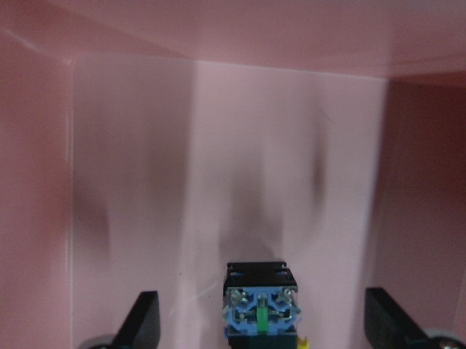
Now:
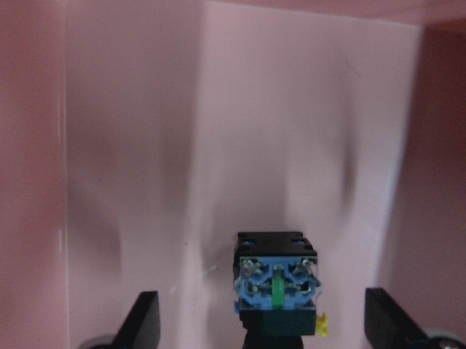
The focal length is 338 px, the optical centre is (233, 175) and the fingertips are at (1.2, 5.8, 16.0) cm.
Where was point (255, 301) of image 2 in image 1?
[242, 328]
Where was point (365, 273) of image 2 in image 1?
[345, 299]
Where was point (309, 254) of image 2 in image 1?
[289, 284]
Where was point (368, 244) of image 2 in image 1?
[346, 272]
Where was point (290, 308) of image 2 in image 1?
[274, 334]
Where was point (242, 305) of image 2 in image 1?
[230, 331]
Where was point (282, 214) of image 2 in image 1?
[267, 245]
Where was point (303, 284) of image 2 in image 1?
[285, 311]
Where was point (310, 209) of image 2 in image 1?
[292, 241]
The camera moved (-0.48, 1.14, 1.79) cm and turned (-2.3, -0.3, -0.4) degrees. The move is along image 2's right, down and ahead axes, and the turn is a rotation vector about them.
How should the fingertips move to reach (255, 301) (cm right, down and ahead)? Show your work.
Match in image 1: (242, 328)
Lens distortion: small
Corrected for the turn = (242, 328) rotated by (2.3, 0.3, 0.4) degrees = (243, 312)
Disparity in x = 243 − 255 = -12 px
Pixels from centre = 243 − 233 = 10 px
Depth = (focal length × move right − pixels from centre × move ahead) ÷ disparity = (338 × (-0.48) − 10 × 1.79) ÷ (-12) = (-162.24 − 17.9) ÷ (-12) = -180.14 ÷ (-12) = 15.0 cm
Right of the camera = (x − centre x) × depth ÷ focal length = (255 − 233) × 15.0 ÷ 338 = 1.0 cm
Down from the camera = (y − centre y) × depth ÷ focal length = (301 − 175) × 15.0 ÷ 338 = 5.6 cm
From the fingertips = (right, down, depth) − fingertips = (1.0, 5.6, 15.0) − (1.2, 5.8, 16.0) = (-0.2, -0.2, -1.0) cm
Would closing now pinch that exact spot? yes
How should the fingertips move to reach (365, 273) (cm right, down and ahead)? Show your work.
Match in image 1: (345, 299)
Lens distortion: small
Corrected for the turn = (345, 299) rotated by (2.3, 0.3, 0.4) degrees = (345, 285)
Disparity in x = 345 − 365 = -20 px
Pixels from centre = 345 − 233 = 112 px
Depth = (focal length × move right − pixels from centre × move ahead) ÷ disparity = (338 × (-0.48) − 112 × 1.79) ÷ (-20) = (-162.24 − 200.48) ÷ (-20) = -362.72 ÷ (-20) = 18.1 cm
Right of the camera = (x − centre x) × depth ÷ focal length = (365 − 233) × 18.1 ÷ 338 = 7.1 cm
Down from the camera = (y − centre y) × depth ÷ focal length = (273 − 175) × 18.1 ÷ 338 = 5.2 cm
From the fingertips = (right, down, depth) − fingertips = (7.1, 5.2, 18.1) − (1.2, 5.8, 16.0) = (5.9, -0.6, 2.1) cm
Would closing now pinch that exact spot? no
